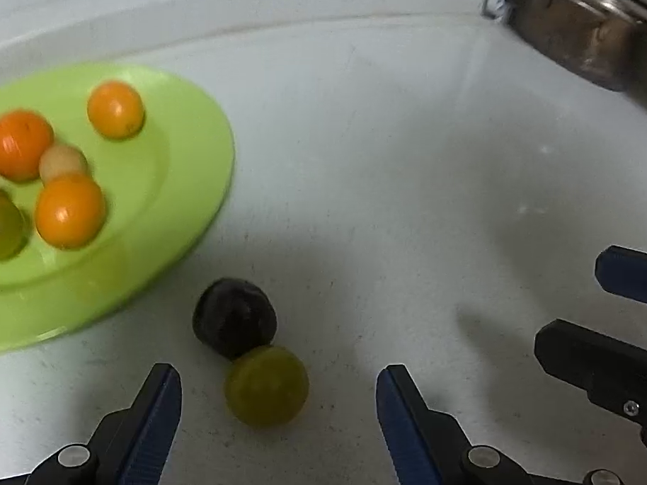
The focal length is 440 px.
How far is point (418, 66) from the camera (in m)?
0.330
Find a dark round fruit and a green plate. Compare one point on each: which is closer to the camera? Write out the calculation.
Dark round fruit: pixel (234, 317), depth ~ 14.3 cm
Green plate: pixel (163, 179), depth ~ 20.0 cm
Comparison: 14.3 < 20.0
Closer: dark round fruit
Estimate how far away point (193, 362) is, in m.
0.155
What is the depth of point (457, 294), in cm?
18.3
